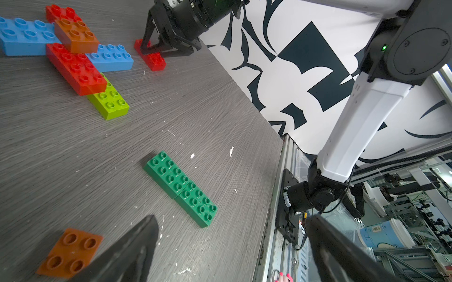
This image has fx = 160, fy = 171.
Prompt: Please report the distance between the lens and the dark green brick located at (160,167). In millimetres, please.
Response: approximately 231 millimetres

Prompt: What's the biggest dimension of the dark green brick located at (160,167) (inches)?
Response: approximately 2.5 inches

